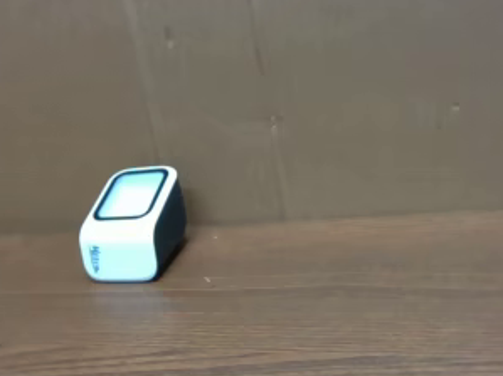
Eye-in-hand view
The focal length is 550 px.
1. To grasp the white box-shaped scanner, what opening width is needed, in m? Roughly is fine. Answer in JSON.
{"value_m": 0.11}
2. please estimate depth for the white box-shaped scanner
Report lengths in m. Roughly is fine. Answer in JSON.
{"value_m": 0.57}
